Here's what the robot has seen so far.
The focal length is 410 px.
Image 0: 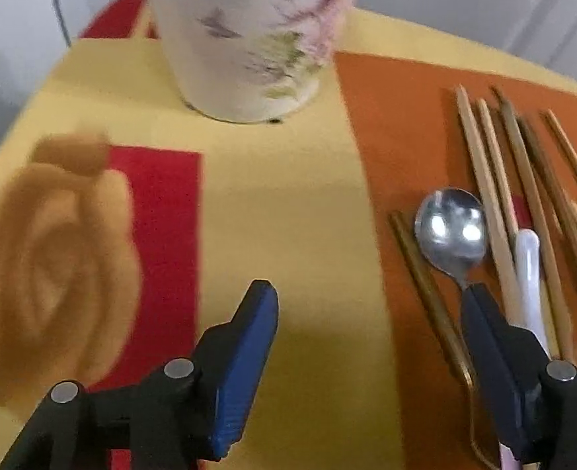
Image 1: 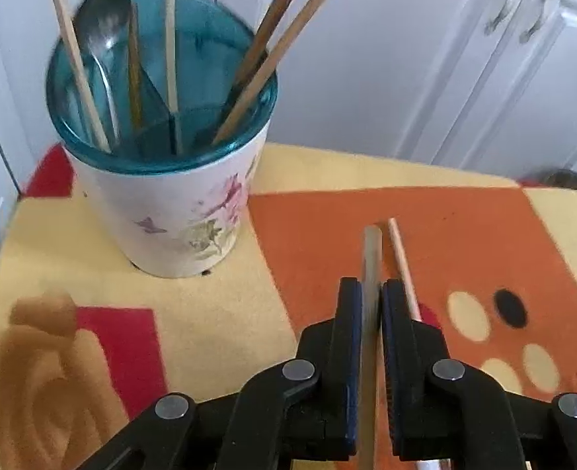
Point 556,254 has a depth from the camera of 31.1 cm.
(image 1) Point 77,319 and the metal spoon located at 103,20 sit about 17.5 cm from each other.
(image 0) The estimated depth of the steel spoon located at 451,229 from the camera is 17.1 cm.
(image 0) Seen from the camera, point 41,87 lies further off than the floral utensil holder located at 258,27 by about 6.9 cm.
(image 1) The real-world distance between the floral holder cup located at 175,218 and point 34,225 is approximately 15.3 cm.
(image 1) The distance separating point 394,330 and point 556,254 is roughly 30.6 cm.
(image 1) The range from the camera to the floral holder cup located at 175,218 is 19.3 cm.
